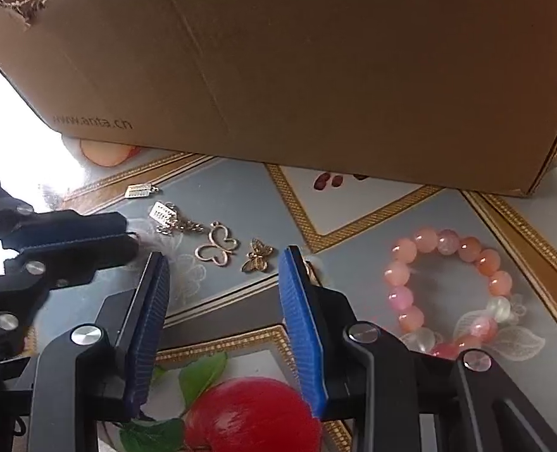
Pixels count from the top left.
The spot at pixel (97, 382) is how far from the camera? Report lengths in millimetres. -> It's about 71 mm away.
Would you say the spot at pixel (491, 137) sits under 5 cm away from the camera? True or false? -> False.
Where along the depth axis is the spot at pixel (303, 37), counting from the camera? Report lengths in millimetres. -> Close to 110 mm.
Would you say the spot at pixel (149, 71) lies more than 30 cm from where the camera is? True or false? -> False.
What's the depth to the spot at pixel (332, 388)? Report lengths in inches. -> Roughly 3 in from the viewpoint.
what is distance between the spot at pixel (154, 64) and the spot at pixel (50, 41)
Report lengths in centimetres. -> That's roughly 6 cm.
